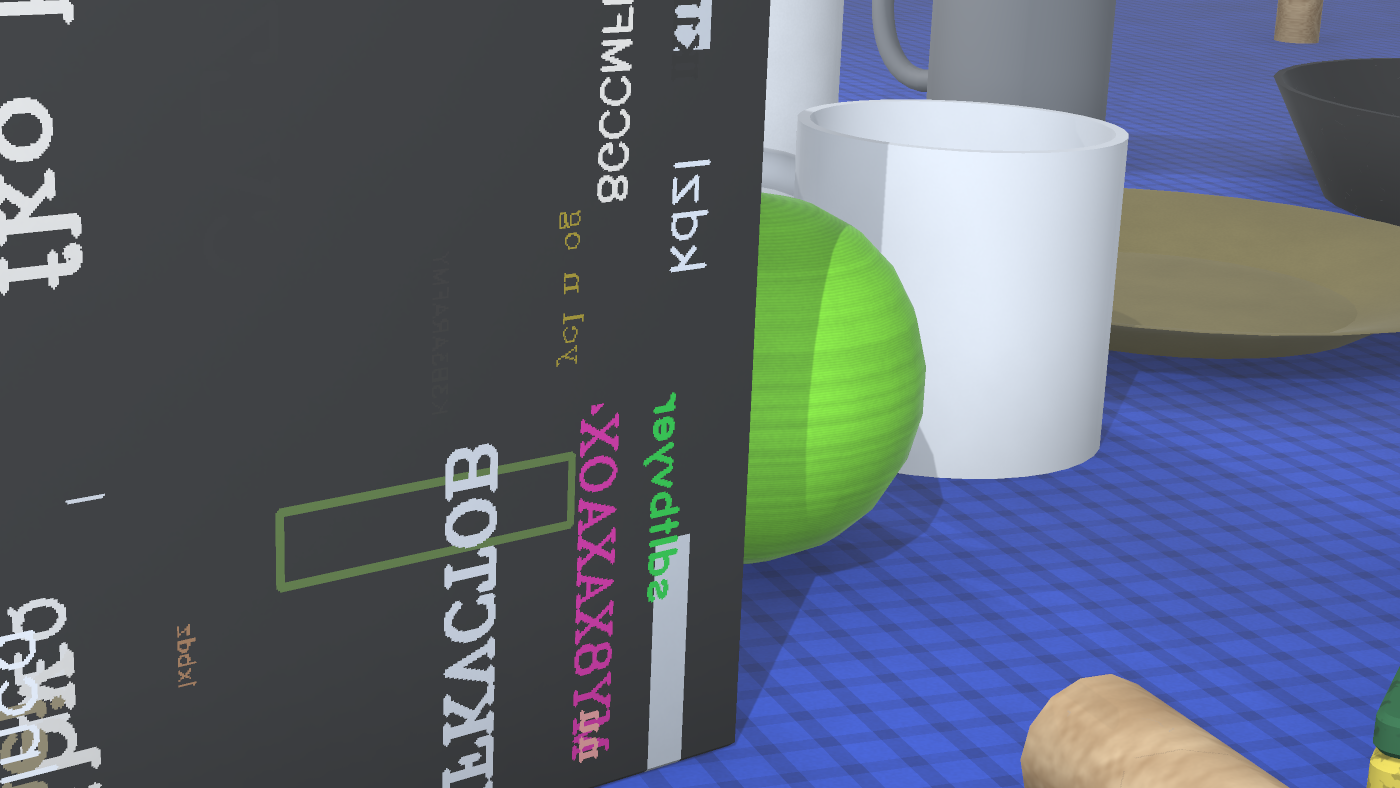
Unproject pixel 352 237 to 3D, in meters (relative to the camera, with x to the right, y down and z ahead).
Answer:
(-0.047, -0.021, 0.305)

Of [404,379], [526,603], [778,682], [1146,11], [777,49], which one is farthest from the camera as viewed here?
[1146,11]

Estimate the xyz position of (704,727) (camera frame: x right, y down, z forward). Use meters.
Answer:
(0.001, 0.055, 0.370)

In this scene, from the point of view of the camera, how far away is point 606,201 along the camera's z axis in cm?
33.1

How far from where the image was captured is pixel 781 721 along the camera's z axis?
1.268 feet

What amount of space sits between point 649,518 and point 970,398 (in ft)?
0.59

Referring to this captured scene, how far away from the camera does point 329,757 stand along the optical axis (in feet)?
1.06

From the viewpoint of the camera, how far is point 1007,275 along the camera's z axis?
20.08 inches

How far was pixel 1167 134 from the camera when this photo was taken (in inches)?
40.90

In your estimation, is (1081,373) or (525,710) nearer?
(525,710)

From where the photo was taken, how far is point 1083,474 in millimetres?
530

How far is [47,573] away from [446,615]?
64mm

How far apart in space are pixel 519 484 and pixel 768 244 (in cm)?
11.4

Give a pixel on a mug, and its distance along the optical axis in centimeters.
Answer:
(983, 264), 50.9 centimeters

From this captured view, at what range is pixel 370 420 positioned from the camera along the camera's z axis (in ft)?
1.03

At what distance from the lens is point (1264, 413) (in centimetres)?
58.7

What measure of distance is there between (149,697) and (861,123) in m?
0.31

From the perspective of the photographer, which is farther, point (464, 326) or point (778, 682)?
point (778, 682)
